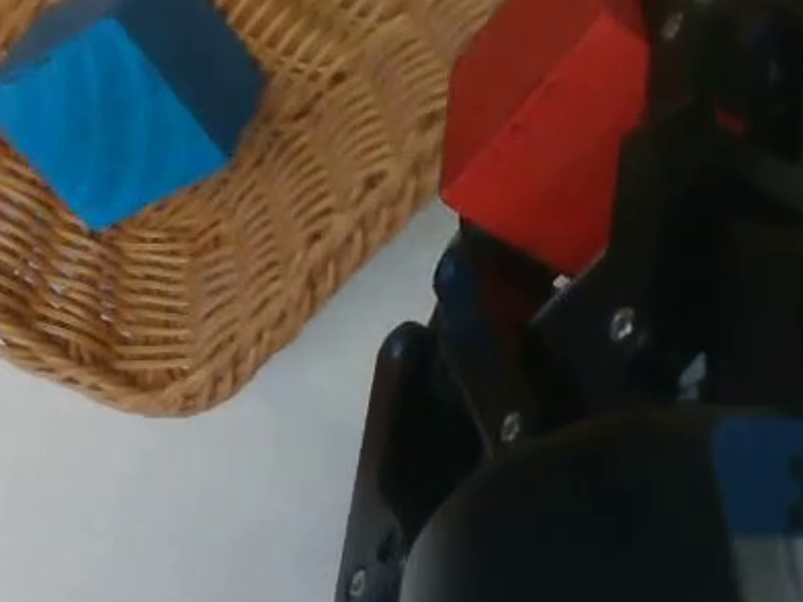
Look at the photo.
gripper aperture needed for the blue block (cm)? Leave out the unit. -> 6.7
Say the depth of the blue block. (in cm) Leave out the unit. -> 31.7
